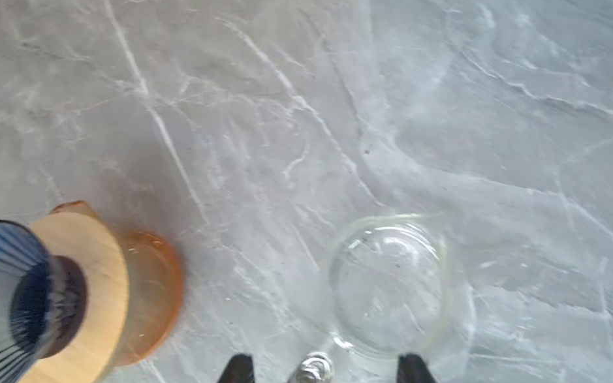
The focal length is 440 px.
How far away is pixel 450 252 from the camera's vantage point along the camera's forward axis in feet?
1.192

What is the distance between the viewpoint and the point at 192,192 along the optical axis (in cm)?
42.7

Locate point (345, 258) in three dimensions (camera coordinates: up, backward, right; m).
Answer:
(-0.051, -0.383, 0.034)

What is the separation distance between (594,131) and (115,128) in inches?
17.73

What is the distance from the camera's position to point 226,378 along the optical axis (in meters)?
0.091

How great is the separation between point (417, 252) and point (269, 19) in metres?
0.263

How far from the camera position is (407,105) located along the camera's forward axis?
1.291 feet

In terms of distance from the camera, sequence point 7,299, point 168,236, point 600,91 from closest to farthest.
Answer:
point 7,299 → point 600,91 → point 168,236

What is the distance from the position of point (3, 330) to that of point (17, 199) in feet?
0.639

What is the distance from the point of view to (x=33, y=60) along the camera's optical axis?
1.655ft

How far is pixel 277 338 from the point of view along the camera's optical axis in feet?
1.262

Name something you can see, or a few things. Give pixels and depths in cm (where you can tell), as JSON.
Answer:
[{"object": "clear round vessel", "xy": [389, 286]}, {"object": "amber translucent cup", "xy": [156, 290], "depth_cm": 37.6}, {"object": "pale round wooden collar", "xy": [100, 263], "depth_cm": 32.2}]

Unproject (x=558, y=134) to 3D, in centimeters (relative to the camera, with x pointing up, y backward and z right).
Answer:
(4.6, -35.8, 21.4)

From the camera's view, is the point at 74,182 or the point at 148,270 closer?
the point at 148,270

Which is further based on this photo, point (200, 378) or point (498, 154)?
point (200, 378)

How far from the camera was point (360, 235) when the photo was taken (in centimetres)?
38.3

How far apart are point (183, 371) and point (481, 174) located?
11.59 inches

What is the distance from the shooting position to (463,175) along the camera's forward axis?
371mm
